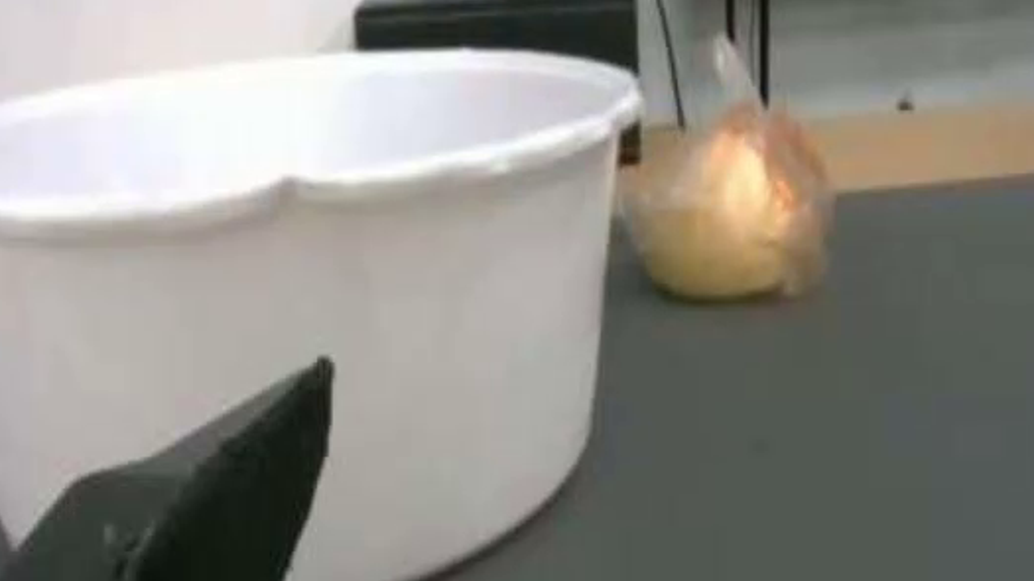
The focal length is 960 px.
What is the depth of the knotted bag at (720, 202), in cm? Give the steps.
Real size ≈ 9.3 cm
Endpoints: (646, 266), (803, 131)
Apparent size = sqrt((803 - 646)^2 + (266 - 131)^2) = 207 px
Distance from the camera = focal length * real size / apparent size = 960 * 9.3 / 207 = 43.1 cm
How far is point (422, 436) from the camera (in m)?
0.26
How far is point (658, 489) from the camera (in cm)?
32.1
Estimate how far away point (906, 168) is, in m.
0.68
